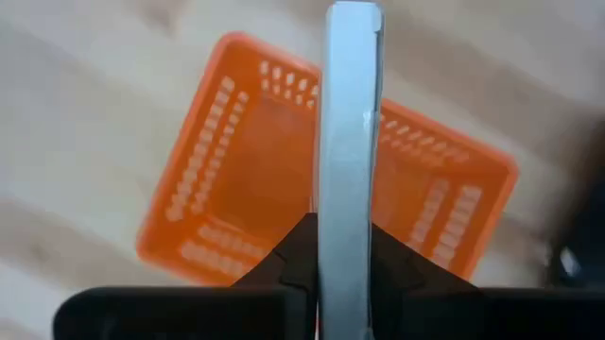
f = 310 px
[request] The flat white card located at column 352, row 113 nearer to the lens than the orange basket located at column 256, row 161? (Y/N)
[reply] Y
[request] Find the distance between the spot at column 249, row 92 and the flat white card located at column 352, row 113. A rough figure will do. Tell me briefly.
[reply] About 139 millimeters, straight-line.
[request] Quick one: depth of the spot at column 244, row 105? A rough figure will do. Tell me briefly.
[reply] Approximately 195 millimeters.
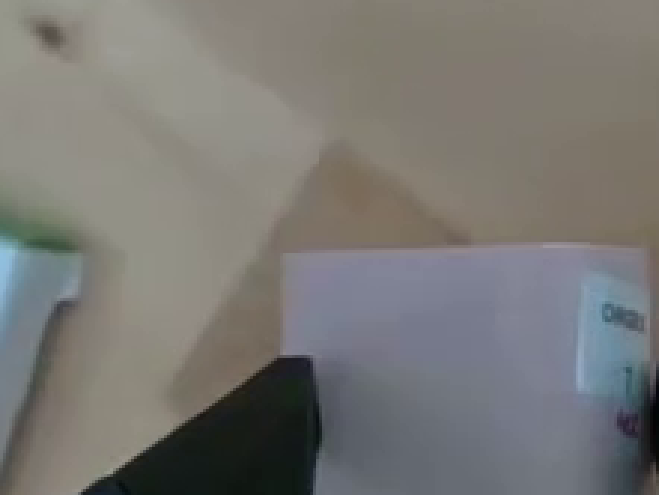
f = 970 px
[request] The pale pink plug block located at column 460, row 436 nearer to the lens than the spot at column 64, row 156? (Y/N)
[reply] Y
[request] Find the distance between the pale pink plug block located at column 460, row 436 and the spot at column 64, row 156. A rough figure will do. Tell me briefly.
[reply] About 75 millimeters, straight-line.
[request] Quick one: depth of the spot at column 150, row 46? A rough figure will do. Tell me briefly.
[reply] Approximately 139 millimeters.
